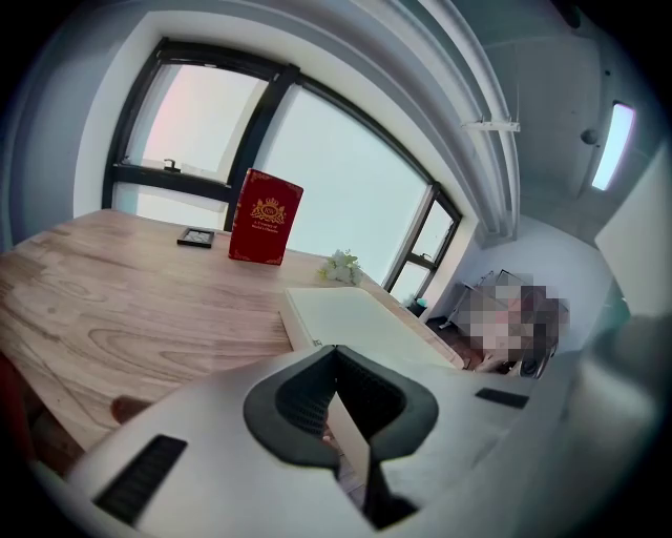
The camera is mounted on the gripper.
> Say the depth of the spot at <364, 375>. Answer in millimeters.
Roughly 70 mm.
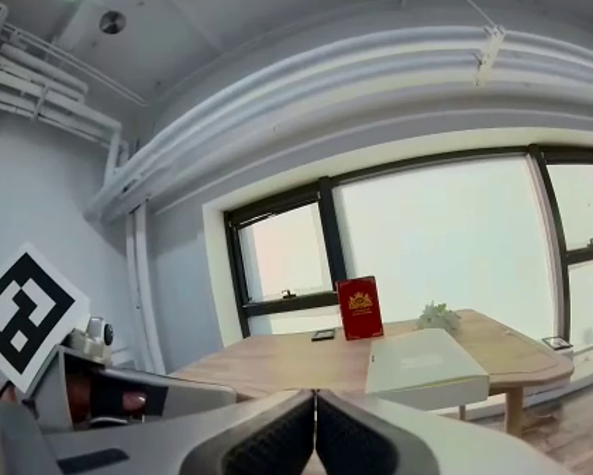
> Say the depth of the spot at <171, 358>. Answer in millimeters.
Roughly 1609 mm.
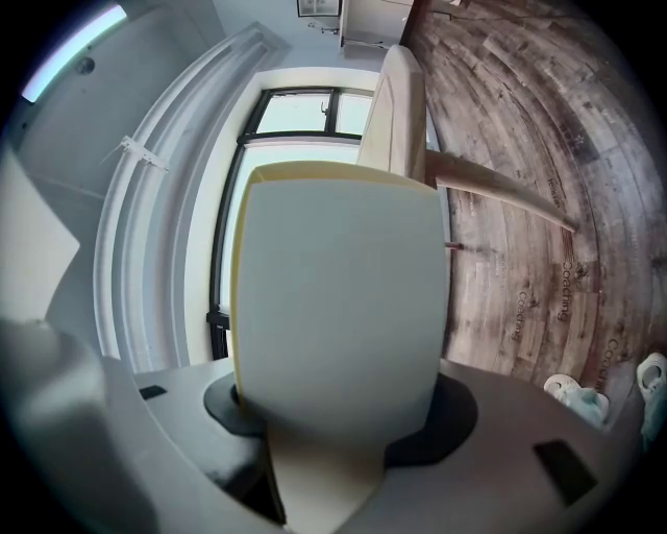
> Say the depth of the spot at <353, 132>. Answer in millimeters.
Roughly 1221 mm.
